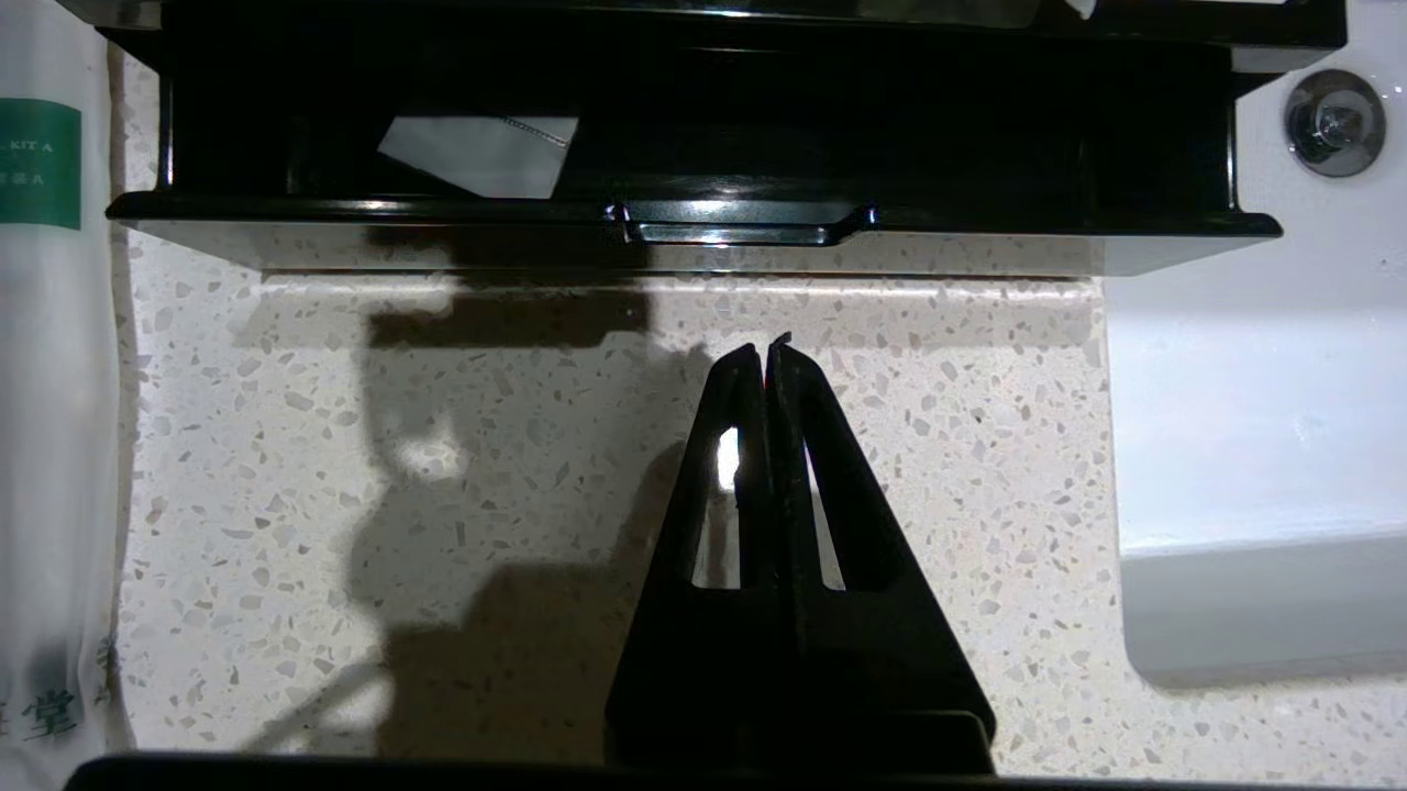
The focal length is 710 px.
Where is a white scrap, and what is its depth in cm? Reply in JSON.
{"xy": [478, 154], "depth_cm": 16.3}
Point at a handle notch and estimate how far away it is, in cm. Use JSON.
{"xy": [742, 232], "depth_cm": 13.8}
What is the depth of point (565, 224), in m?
0.127
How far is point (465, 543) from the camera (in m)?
0.175
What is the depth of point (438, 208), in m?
0.124
